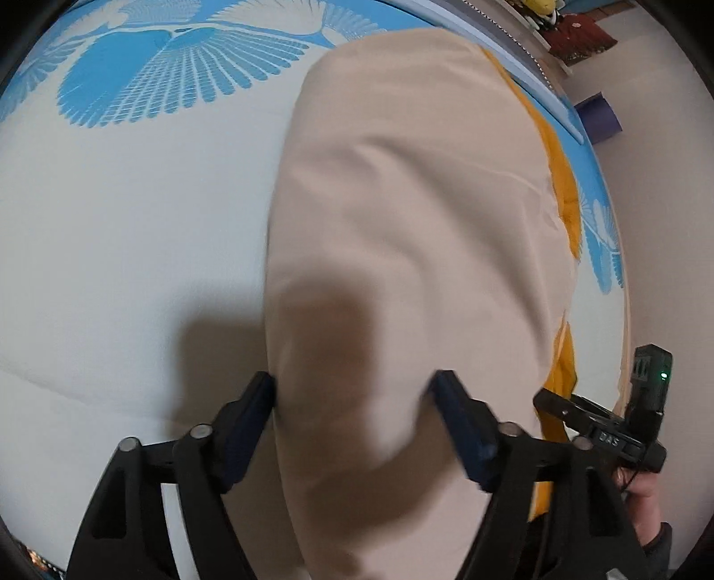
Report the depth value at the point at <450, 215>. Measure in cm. 14 cm
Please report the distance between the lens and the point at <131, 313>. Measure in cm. 12 cm
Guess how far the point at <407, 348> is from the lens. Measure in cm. 12 cm
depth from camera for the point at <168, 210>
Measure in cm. 13 cm
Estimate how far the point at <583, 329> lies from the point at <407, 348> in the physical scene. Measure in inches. 18 in
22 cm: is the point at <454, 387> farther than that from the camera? No
